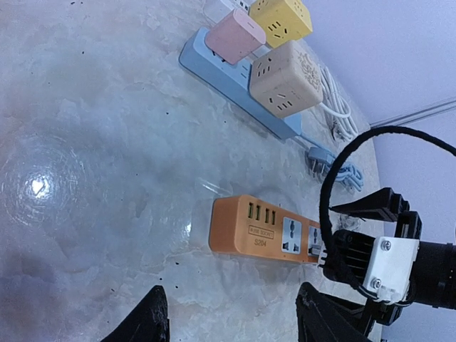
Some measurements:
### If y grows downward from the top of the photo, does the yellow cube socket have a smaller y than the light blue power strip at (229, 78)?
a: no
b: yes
b

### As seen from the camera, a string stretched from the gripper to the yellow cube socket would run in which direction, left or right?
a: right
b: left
a

